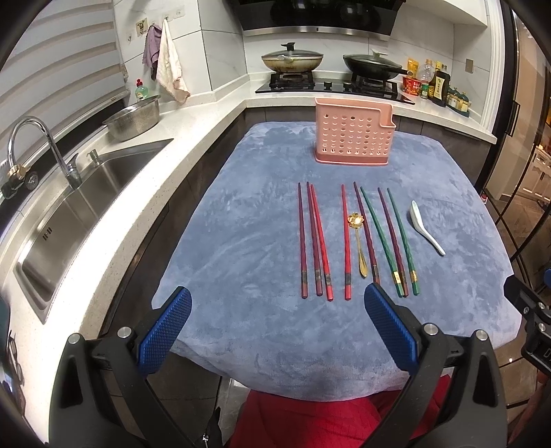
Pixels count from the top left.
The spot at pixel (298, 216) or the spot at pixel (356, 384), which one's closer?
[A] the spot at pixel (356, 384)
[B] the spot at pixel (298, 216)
[A]
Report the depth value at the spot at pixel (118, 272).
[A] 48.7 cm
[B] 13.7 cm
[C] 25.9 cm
[C]
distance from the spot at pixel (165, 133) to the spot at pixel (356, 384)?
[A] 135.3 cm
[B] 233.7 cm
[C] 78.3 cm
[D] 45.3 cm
[C]
